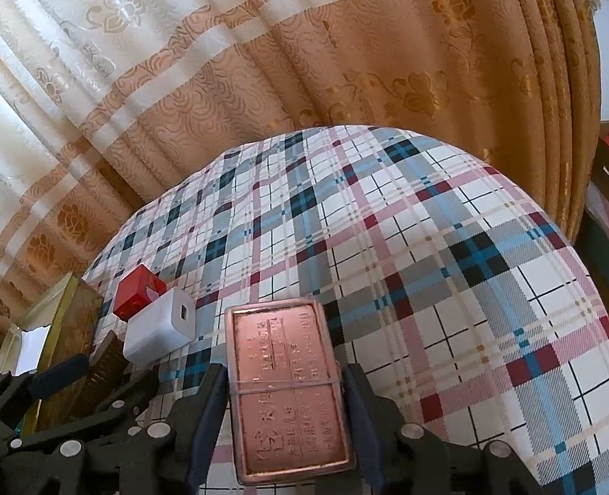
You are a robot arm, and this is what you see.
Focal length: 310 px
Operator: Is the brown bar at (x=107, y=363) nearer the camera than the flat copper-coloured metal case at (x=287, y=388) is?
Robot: No
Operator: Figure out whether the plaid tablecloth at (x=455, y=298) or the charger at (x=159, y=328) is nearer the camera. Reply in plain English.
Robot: The closer one is the plaid tablecloth.
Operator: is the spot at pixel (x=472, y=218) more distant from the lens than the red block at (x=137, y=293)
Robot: No
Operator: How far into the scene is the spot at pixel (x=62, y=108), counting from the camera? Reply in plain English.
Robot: About 340 mm from the camera.
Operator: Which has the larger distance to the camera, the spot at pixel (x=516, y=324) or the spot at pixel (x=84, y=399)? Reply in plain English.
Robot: I think the spot at pixel (x=84, y=399).
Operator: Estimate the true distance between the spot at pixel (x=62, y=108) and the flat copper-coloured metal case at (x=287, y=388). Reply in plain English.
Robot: I'd say 526 mm.
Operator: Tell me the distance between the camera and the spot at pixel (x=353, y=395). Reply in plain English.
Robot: Approximately 94 mm.
